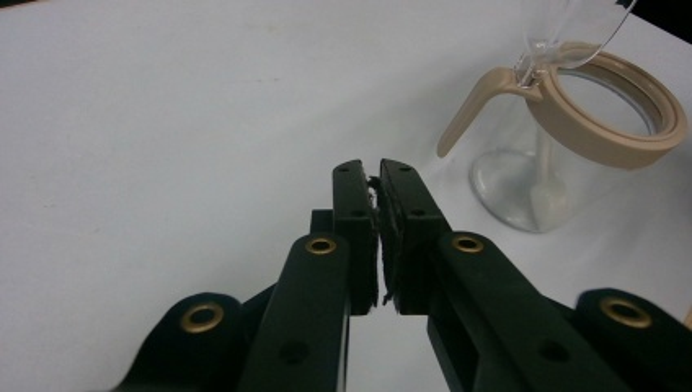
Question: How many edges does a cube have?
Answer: Twelve edges

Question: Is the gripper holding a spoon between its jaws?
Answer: No, its jaws are empty.

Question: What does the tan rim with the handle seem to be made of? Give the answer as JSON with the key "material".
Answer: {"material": "plastic"}

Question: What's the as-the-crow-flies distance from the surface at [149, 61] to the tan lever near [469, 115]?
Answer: 24.4 centimetres.

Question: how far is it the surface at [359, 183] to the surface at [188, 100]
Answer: 21.2 centimetres.

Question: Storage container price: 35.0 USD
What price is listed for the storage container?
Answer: The storage container is listed at 35.0 USD.

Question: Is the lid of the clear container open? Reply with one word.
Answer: Yes

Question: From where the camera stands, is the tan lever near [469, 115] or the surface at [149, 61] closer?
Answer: The tan lever near [469, 115].

